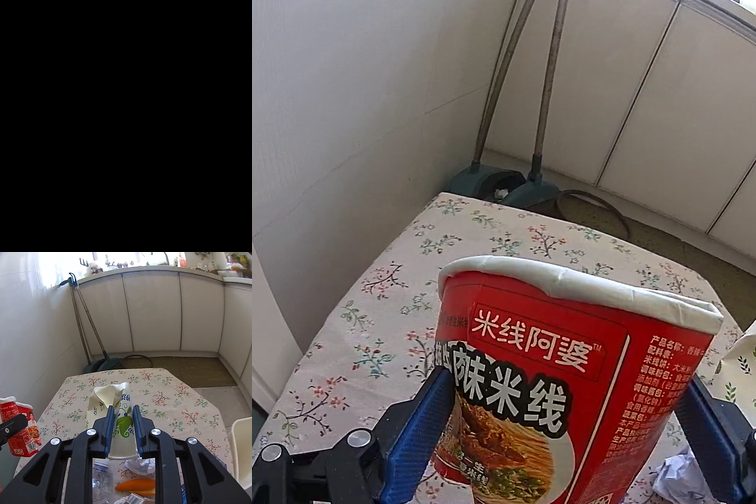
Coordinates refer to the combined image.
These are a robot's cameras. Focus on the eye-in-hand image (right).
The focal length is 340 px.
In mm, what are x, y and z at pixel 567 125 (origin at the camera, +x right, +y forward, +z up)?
(173, 926, 372)

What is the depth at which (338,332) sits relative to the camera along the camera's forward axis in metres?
0.307

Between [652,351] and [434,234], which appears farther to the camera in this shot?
[434,234]

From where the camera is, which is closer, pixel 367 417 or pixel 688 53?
pixel 367 417

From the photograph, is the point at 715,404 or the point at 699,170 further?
the point at 699,170

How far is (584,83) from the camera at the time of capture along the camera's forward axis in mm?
834

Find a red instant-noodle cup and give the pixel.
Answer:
(560, 392)

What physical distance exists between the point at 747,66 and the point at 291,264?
1.089 metres

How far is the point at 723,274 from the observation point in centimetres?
97.2

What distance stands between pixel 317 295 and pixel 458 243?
0.885 ft

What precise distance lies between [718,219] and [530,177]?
63.4 cm

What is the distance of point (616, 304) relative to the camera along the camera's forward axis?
0.078m

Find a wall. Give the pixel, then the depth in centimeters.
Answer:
(292, 146), 34.6 centimeters

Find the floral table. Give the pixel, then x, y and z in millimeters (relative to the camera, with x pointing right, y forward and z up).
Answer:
(456, 234), at (-64, 446, 24)

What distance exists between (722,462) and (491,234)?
41.0 cm

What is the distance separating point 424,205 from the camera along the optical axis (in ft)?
2.706

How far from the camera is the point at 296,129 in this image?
0.340 m

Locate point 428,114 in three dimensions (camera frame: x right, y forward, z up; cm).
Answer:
(-16.7, 65.8, 28.8)

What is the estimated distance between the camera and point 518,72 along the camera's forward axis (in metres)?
0.871

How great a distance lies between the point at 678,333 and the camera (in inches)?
2.99
